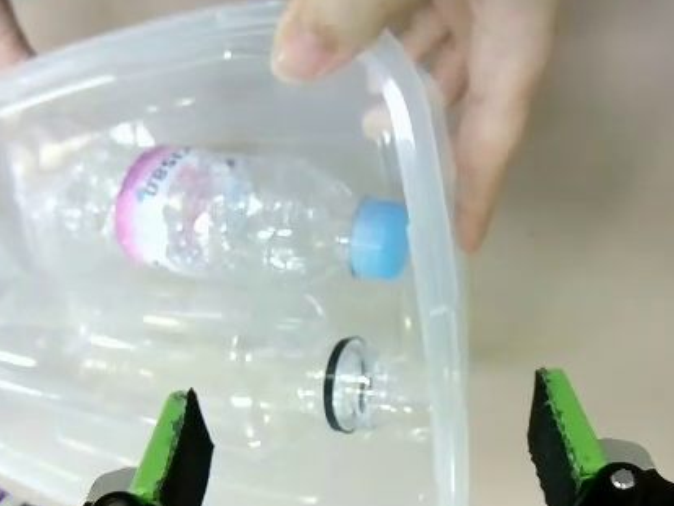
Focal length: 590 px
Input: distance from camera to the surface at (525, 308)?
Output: 34.6 cm.
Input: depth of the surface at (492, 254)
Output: 34.5 cm.
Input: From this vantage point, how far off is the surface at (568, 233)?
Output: 32.3 cm.
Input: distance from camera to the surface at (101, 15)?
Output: 40.5 cm.
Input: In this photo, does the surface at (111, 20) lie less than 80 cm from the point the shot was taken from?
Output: Yes.
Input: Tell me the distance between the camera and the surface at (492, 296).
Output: 35.2 cm.
